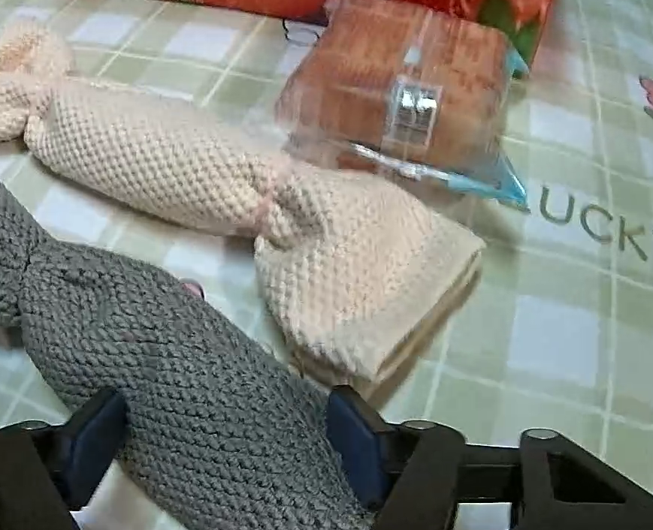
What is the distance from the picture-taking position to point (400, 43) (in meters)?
0.223

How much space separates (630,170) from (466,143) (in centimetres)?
11.4

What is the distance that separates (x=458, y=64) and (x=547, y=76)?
4.21 inches

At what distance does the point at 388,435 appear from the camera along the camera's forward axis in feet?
0.330

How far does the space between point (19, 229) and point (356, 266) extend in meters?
0.120

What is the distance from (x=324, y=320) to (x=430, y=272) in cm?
4.0

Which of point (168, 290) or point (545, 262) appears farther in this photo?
point (545, 262)

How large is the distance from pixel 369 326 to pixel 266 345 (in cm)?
3.8

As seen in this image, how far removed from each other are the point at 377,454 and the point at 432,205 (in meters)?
0.142

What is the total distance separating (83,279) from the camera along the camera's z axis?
165mm

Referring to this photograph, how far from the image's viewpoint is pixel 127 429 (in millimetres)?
133

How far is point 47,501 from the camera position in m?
0.064

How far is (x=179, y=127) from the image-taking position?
0.660 feet

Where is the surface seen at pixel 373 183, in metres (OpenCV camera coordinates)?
(0.017, -0.028, 0.196)

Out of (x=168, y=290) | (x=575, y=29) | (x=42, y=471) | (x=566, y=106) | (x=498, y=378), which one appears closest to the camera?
(x=42, y=471)

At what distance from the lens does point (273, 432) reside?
5.19 inches

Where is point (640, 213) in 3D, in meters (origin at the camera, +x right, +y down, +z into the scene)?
(0.149, -0.023, 0.233)

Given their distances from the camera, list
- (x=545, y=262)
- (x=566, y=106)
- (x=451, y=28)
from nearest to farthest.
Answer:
(x=545, y=262)
(x=451, y=28)
(x=566, y=106)

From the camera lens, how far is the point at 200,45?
28.5 cm

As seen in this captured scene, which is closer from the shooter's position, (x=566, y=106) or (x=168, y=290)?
(x=168, y=290)

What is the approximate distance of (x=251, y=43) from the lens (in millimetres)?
287

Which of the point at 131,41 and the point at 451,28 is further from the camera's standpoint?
the point at 131,41

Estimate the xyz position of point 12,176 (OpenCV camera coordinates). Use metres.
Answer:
(-0.141, -0.041, 0.223)
